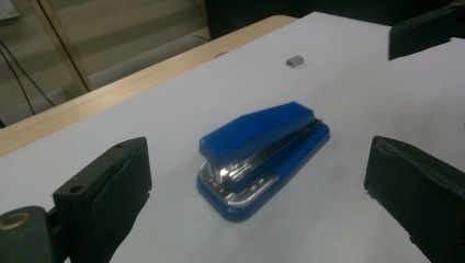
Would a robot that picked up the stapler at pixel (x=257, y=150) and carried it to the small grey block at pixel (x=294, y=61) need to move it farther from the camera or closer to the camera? farther
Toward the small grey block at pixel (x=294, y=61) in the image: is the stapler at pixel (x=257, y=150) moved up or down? up
